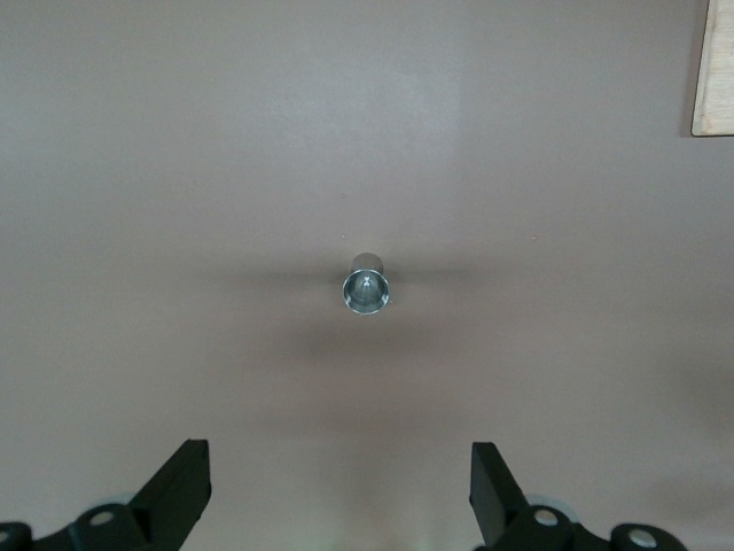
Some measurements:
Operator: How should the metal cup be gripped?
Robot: Gently, by its sides.
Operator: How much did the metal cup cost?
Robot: The photo can't tell me what the metal cup cost.
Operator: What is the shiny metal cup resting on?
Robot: The shiny metal cup is on a plain greyish surface.
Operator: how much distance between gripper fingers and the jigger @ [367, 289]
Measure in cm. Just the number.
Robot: 31.1
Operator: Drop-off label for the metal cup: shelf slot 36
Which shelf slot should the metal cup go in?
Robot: Shelf slot 36.
